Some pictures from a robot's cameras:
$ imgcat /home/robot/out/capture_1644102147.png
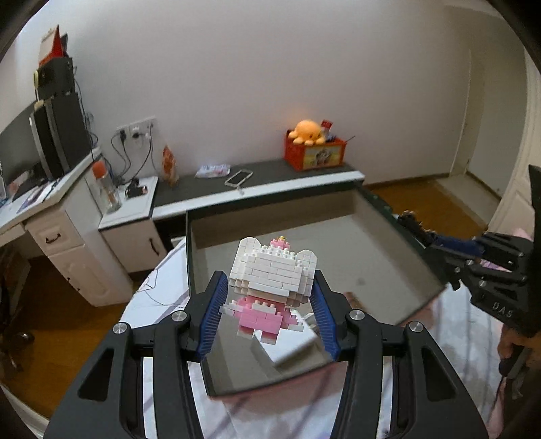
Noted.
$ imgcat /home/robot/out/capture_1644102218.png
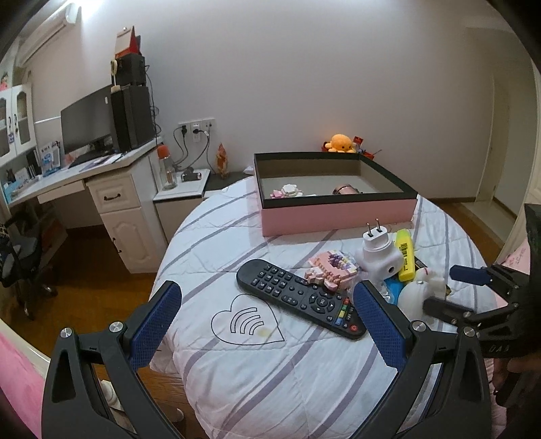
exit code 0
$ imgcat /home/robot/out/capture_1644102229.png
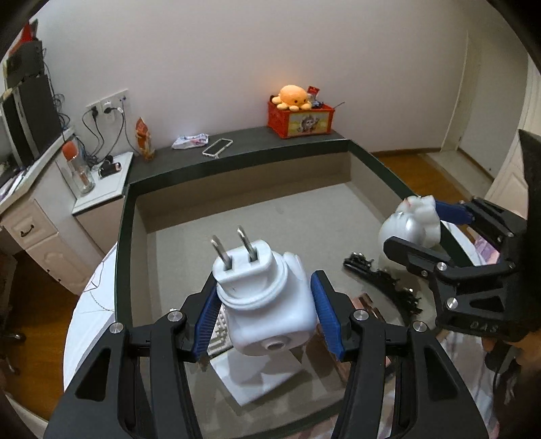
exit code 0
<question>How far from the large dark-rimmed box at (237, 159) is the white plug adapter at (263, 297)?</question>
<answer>Around 0.166 m.</answer>
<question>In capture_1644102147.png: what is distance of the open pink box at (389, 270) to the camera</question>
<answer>Around 0.253 m.</answer>
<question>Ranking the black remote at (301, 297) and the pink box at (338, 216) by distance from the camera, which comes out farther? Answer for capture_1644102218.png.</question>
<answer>The pink box.</answer>
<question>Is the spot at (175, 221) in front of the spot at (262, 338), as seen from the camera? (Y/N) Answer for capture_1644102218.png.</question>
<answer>N.</answer>
